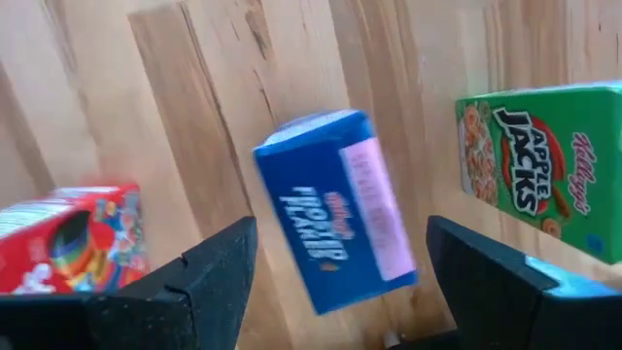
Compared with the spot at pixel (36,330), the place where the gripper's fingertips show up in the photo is higher.
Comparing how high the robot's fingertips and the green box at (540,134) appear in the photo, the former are lower.
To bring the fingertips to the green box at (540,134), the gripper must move 0.099 metres to the right, 0.021 metres up and 0.054 metres forward.
